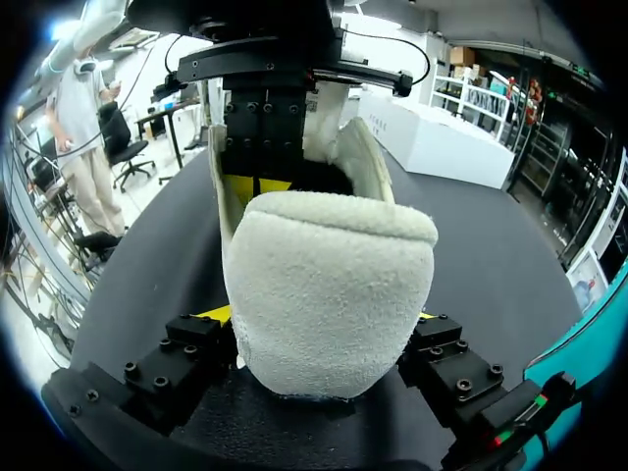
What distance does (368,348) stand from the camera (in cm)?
6.1

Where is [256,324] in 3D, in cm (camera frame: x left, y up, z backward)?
(2.0, -3.1, -6.2)

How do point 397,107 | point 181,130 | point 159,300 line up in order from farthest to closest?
point 181,130 → point 397,107 → point 159,300

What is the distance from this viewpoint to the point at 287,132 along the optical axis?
102mm

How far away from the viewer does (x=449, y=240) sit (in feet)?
0.660

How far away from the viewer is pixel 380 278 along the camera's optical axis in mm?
54

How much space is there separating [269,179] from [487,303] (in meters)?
0.216

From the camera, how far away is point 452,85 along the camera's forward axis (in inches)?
113.10

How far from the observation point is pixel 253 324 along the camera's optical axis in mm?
62

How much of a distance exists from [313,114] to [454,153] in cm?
30.8

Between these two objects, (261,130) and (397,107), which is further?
(397,107)

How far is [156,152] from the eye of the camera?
2.416 metres

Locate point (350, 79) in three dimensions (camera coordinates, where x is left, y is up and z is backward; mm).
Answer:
(-19, 83, -91)

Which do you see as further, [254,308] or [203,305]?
[203,305]

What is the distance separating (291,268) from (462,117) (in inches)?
176.47

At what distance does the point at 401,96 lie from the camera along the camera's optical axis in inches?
3.45

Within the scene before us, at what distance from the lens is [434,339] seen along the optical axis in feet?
0.217

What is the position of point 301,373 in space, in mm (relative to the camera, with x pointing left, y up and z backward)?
(5, -52, -64)

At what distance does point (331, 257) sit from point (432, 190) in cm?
29.8

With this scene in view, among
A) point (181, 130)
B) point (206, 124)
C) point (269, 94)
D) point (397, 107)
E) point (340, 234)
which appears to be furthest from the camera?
point (181, 130)

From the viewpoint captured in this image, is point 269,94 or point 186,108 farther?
point 186,108

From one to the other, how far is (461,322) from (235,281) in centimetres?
17.2

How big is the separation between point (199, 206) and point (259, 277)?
0.209 meters
